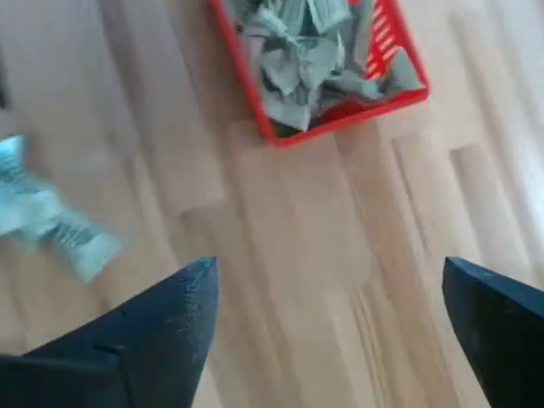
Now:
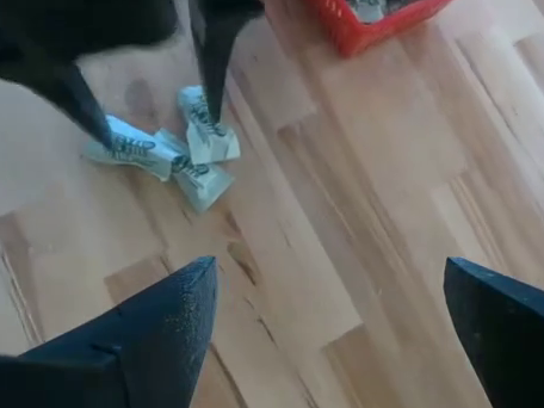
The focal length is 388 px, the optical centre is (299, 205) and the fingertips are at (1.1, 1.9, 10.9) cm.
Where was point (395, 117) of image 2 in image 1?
[308, 215]
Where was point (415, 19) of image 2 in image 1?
[351, 122]
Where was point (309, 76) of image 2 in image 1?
[226, 155]
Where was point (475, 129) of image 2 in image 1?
[388, 240]
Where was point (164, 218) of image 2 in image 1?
[29, 297]
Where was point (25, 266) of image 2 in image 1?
out of view
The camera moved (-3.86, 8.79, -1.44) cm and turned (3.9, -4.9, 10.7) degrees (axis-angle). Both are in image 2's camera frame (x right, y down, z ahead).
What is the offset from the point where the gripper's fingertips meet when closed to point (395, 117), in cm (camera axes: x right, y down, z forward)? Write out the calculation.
Match in image 1: (308, 215)
Lens distortion: small
With the camera's turn undone = (308, 215) rotated by (-3.9, 4.9, -10.7) degrees = (345, 237)
Shift in y = 237 - 117 = 120 px
Pixels from centre = 237 - 205 = 32 px
Depth = (focal length * move down - pixels from centre * move ahead) / shift = (388 * 8.79 - 32 * (-1.44)) / 120 = (3410.52 - (-46.08)) / 120 = 3456.6 / 120 = 28.8 cm
Right of the camera = (x - centre x) * depth / focal length = (395 - 299) * 28.8 / 388 = 7.1 cm
Down from the camera = (y - centre y) * depth / focal length = (117 - 205) * 28.8 / 388 = -6.5 cm
Offset = (right, down, depth) - fingertips = (7.1, -6.5, 28.8) - (1.1, 1.9, 10.9) = (6.0, -8.4, 17.9) cm
Between the fingers? no
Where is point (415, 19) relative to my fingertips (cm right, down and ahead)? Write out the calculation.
Match in image 1: (351, 122)
Lens distortion: small
With the camera's turn undone = (351, 122) rotated by (-3.9, 4.9, -10.7) degrees = (370, 137)
Shift in y = 137 - 19 = 118 px
Pixels from centre = 137 - 205 = -68 px
Depth = (focal length * move down - pixels from centre * move ahead) / shift = (388 * 8.79 - (-68) * (-1.44)) / 118 = (3410.52 - 97.92) / 118 = 3312.6 / 118 = 28.1 cm
Right of the camera ≈ 8.5 cm
Down from the camera ≈ -13.6 cm
Offset = (right, down, depth) - fingertips = (8.5, -13.6, 28.1) - (1.1, 1.9, 10.9) = (7.4, -15.5, 17.2) cm
Between the fingers? no
